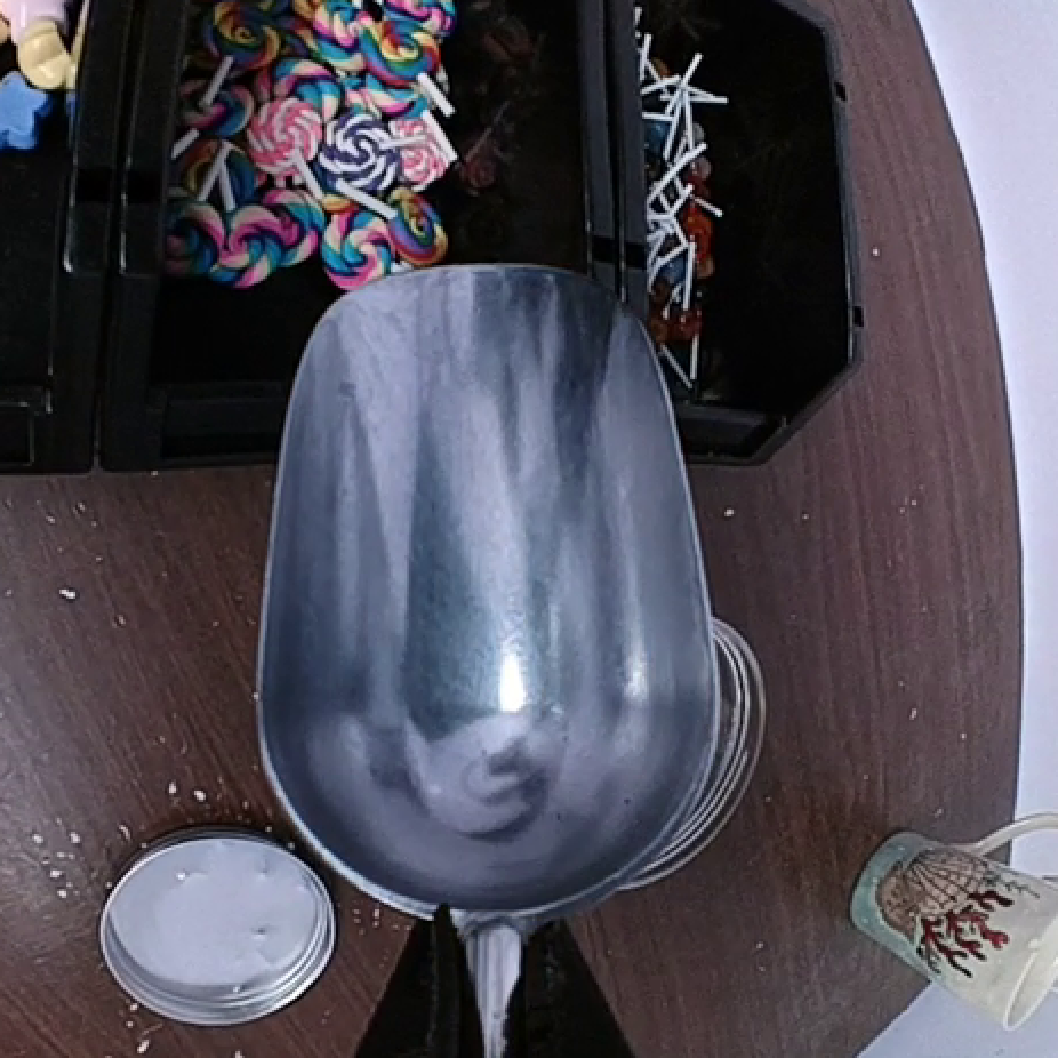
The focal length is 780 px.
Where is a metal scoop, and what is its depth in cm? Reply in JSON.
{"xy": [492, 672], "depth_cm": 10.2}
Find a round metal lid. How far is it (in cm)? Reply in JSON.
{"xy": [218, 931], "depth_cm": 25.2}
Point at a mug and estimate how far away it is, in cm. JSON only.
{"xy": [988, 931], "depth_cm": 33.6}
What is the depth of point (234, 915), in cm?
25.4
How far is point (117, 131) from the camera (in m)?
0.125
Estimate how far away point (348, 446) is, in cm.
11.2
